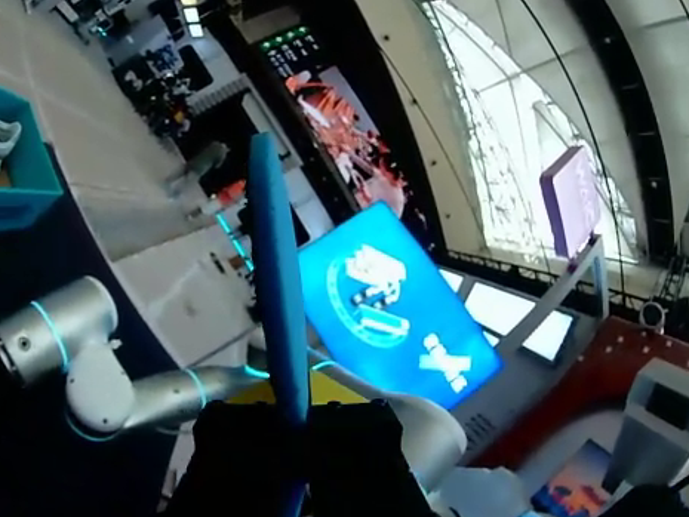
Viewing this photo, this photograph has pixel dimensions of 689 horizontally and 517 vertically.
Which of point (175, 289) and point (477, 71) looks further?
point (477, 71)

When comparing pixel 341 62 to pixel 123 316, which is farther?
pixel 341 62

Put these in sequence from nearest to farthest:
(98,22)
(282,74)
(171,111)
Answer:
(98,22) → (171,111) → (282,74)

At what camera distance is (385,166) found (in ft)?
24.38

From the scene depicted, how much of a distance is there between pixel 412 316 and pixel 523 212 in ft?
16.71

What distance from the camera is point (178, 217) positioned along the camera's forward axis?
15.376 ft

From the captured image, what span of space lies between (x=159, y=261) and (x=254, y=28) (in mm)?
6126

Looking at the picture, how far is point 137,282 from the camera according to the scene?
93.55 inches

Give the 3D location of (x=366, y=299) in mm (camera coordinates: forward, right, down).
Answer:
(1453, 105, 192)

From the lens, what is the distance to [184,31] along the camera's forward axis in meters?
5.12

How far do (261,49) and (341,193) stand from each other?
13.532ft

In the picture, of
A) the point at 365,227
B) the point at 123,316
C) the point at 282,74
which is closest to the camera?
the point at 123,316

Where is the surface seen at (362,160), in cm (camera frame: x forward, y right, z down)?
(732.1, 46.6, -234.5)

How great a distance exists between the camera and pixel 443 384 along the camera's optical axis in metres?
1.31

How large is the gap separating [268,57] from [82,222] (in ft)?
23.83

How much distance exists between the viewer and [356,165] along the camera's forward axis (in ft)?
24.03

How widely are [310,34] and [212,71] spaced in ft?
8.39

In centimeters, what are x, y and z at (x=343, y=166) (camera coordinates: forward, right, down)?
(730.4, -0.4, -219.2)

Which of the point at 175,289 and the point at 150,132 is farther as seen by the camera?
the point at 150,132

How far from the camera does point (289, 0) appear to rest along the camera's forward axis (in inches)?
219.13

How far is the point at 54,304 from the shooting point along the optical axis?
0.26m

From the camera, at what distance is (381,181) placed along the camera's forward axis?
748.3 centimetres

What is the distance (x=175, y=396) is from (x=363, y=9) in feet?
23.69
